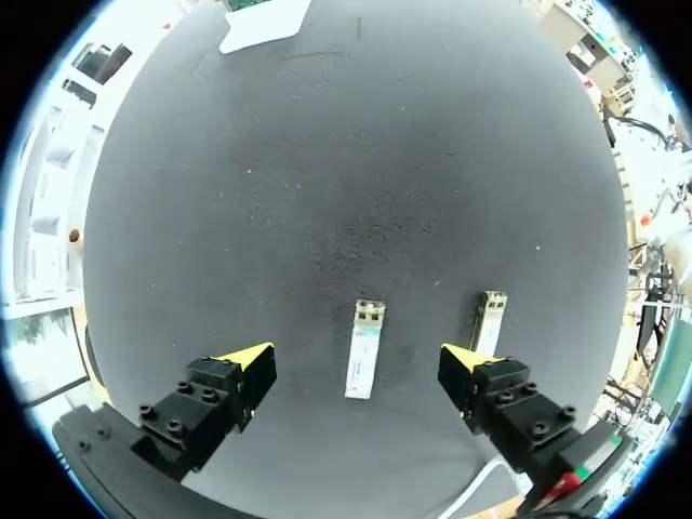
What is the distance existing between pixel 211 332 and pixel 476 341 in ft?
0.54

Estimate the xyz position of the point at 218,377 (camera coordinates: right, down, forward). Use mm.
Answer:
(-46, 38, 59)

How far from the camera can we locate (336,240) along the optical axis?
0.392 ft

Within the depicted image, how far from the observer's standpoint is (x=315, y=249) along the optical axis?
0.393ft

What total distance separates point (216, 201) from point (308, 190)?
0.201 feet

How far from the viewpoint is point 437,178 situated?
0.389 feet

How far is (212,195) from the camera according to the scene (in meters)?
0.12

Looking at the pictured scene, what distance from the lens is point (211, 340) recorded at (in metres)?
0.12

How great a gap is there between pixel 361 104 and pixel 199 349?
7.64 inches

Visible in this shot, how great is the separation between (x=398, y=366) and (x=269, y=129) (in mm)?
165

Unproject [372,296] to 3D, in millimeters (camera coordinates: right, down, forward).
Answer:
(9, 17, 120)

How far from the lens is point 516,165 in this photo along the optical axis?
117 millimetres

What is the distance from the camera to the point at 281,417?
0.12m

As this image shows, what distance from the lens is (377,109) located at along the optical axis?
0.388 feet

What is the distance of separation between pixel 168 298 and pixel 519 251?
0.24m

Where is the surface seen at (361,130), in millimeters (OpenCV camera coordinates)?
(3, -80, 119)

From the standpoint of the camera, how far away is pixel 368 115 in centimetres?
11.9

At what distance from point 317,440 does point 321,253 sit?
0.417ft
